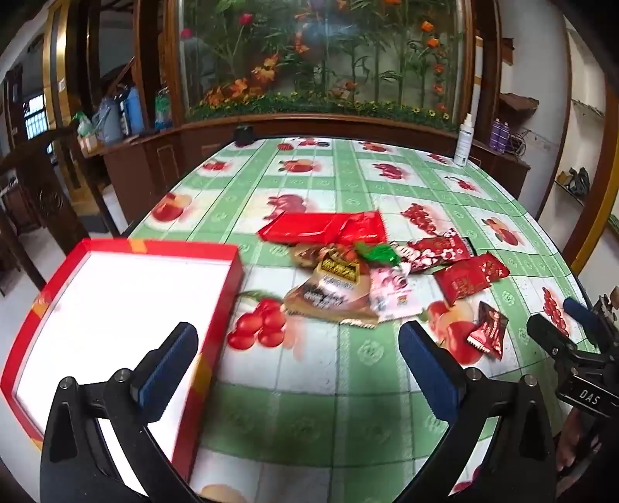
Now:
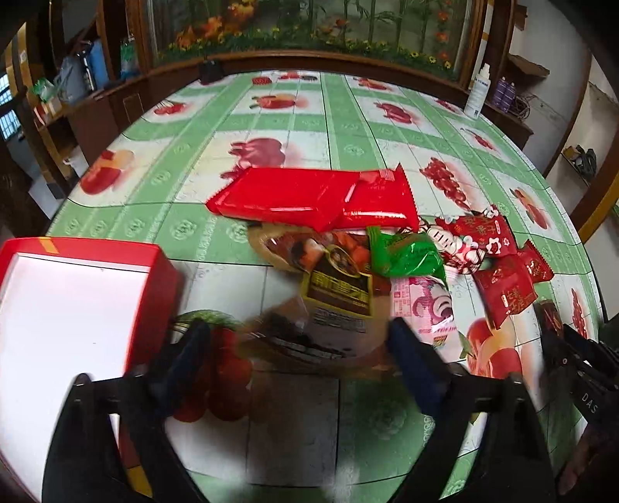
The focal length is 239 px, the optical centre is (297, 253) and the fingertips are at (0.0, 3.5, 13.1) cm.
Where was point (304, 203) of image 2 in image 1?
[317, 230]
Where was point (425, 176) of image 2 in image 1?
[404, 217]
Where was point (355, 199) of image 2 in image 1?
[347, 229]
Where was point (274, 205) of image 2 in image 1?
[300, 233]
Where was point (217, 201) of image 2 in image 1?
[263, 232]
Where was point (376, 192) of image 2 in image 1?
[360, 224]
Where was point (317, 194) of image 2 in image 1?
[324, 226]
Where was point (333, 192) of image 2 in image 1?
[334, 224]
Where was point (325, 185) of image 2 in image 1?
[329, 221]
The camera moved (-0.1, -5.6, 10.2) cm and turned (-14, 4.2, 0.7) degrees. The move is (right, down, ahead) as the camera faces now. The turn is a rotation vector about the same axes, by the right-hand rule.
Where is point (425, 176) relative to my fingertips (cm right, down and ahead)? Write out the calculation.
In image 1: (404, 217)
Lens distortion: too large to triangulate
Depth by eye ≈ 22.8 cm
Right of the camera ≈ 14.2 cm
Down from the camera ≈ -8.6 cm
From the fingertips = (right, down, depth) - fingertips = (14.2, -8.6, 22.8) - (0.0, 3.5, 13.1) = (14.2, -12.1, 9.7) cm
Would the fingertips close on that exact spot? no
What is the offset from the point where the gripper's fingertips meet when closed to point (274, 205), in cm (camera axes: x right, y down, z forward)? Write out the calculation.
In image 1: (300, 233)
Lens distortion: small
With the camera's turn undone = (300, 233) rotated by (14, -4.2, -0.7) degrees = (281, 172)
Parallax in y = 172 - 205 = -33 px
Pixels from centre = 172 - 253 = -81 px
Depth = (focal length × move down - pixels from centre × move ahead) / parallax = (239 × (-5.6) - (-81) × 10.2) / (-33) = (-1338.4 - (-826.2)) / (-33) = -512.2 / (-33) = 15.5 cm
Right of the camera = (x - centre x) × depth / focal length = (274 - 297) × 15.5 / 239 = -1.5 cm
Down from the camera = (y - centre y) × depth / focal length = (205 - 253) × 15.5 / 239 = -3.1 cm
From the fingertips = (right, down, depth) - fingertips = (-1.5, -3.1, 15.5) - (0.0, 3.5, 13.1) = (-1.5, -6.6, 2.4) cm
Would the fingertips close on that exact spot? no
